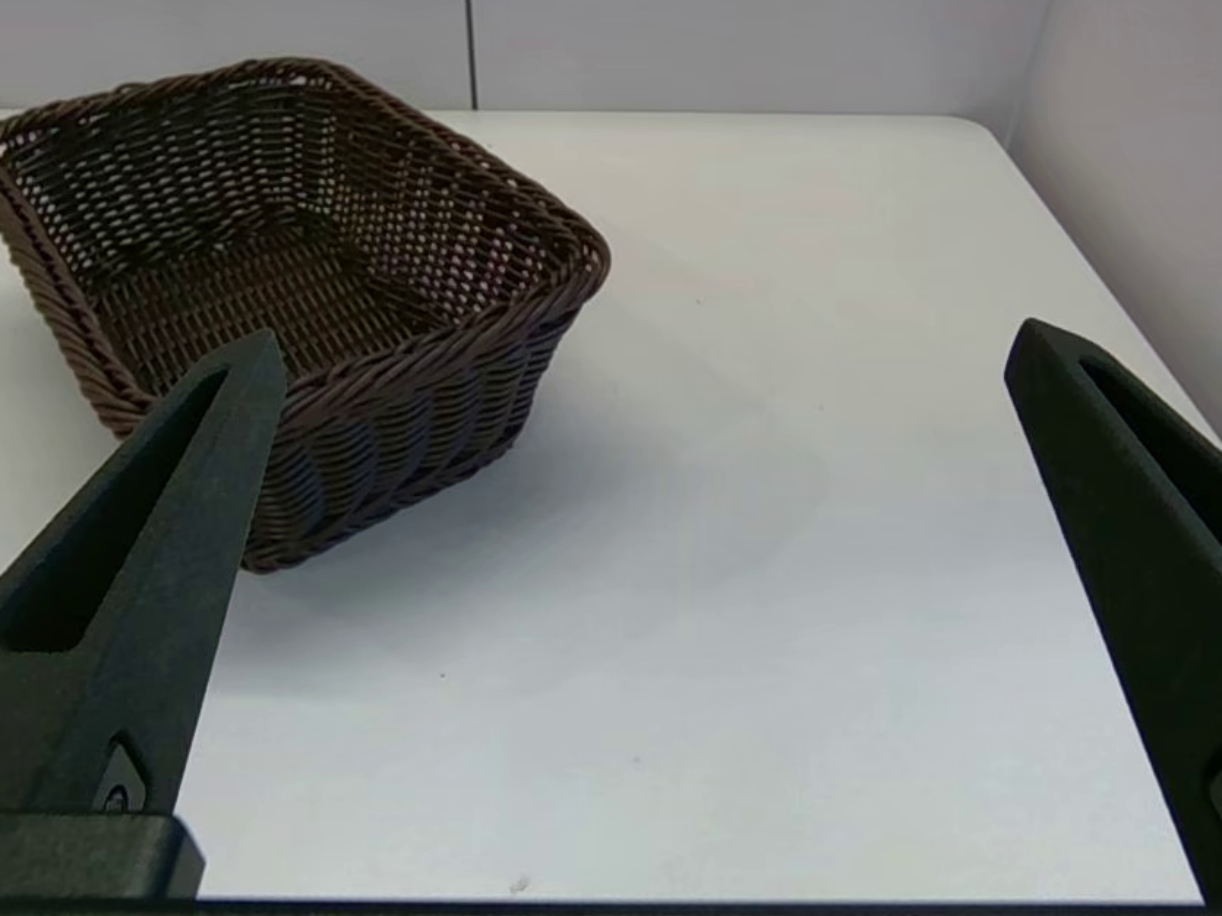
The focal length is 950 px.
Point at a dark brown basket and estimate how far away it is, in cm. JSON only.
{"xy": [233, 201], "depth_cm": 54.0}
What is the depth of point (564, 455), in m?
0.429
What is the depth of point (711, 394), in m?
0.462
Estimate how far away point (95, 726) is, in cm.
7.1
